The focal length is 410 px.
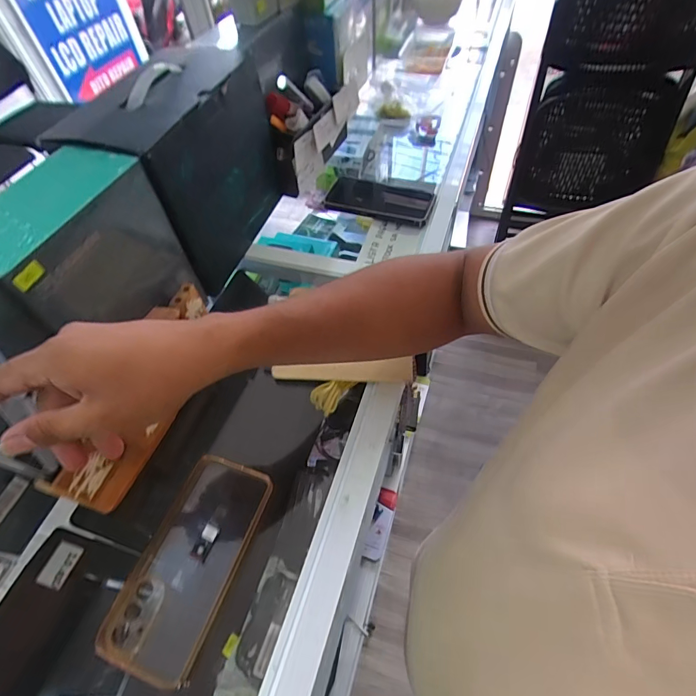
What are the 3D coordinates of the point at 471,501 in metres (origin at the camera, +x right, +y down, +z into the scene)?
(0.108, 0.135, 0.357)

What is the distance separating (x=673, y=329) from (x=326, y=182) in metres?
0.960

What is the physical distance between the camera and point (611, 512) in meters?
0.192

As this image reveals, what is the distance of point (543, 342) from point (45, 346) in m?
0.339

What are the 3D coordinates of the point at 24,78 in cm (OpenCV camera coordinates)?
(-152.4, -127.1, 188.6)

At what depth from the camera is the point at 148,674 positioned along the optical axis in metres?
0.303

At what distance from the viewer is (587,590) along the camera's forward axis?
18.7 centimetres

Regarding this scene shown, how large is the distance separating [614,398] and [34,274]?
0.394m

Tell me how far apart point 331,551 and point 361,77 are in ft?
2.671

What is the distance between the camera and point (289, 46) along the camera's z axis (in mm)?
584

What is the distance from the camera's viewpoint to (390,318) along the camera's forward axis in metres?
0.356

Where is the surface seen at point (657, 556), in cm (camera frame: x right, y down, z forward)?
(12.6, 8.5, 16.7)

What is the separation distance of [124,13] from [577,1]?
2091 mm

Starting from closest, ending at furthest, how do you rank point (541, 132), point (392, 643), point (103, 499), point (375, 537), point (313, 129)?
1. point (103, 499)
2. point (313, 129)
3. point (375, 537)
4. point (392, 643)
5. point (541, 132)

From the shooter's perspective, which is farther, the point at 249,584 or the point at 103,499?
the point at 249,584

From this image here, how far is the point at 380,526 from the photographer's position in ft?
3.434

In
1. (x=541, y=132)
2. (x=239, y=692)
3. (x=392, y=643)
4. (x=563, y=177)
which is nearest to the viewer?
(x=239, y=692)

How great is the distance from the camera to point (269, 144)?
567mm

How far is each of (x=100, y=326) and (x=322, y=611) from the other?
0.279 m

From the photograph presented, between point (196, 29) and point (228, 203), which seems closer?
point (228, 203)

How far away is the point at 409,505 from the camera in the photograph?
53.90 inches

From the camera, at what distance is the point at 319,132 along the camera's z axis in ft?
2.092

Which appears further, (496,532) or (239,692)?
(239,692)
